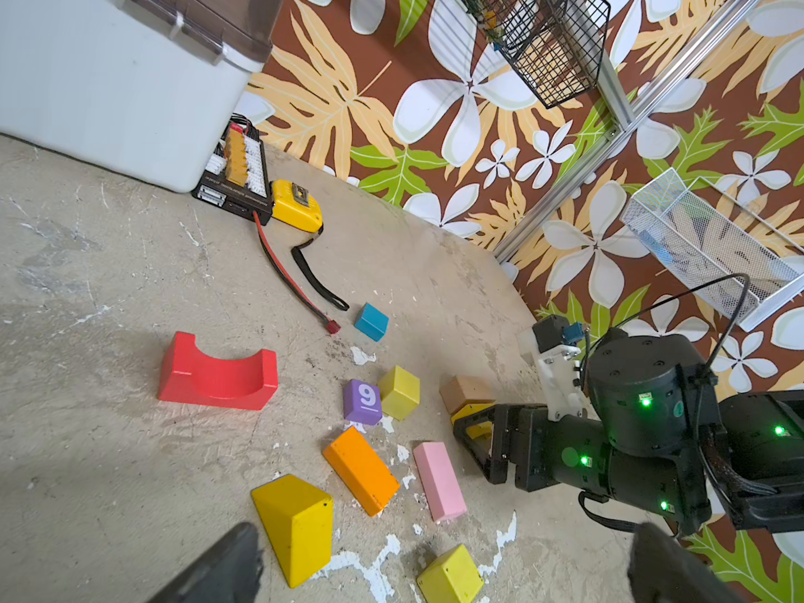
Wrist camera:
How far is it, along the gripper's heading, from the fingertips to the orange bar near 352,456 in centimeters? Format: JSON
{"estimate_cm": 15.0}
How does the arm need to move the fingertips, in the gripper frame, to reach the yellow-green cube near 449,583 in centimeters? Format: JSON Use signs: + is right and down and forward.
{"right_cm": 0.5, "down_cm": 16.7, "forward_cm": 9.5}
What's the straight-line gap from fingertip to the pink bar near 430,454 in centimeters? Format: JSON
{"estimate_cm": 24.5}
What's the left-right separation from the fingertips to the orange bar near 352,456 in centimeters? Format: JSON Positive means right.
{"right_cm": -6.6}
